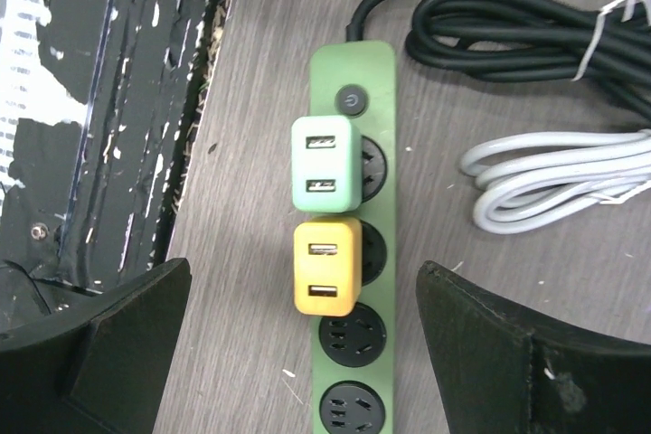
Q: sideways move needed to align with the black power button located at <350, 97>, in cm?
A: right: 2.6 centimeters
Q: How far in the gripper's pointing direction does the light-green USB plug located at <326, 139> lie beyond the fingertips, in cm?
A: approx. 4.8 centimeters
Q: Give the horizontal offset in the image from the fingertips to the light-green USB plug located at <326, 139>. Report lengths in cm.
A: right: 1.1 centimeters
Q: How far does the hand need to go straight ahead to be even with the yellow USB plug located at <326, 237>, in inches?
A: approx. 0.7 inches
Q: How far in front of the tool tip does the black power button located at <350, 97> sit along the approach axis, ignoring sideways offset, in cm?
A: approx. 9.7 centimeters
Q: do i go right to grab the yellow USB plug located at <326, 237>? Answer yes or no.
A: yes
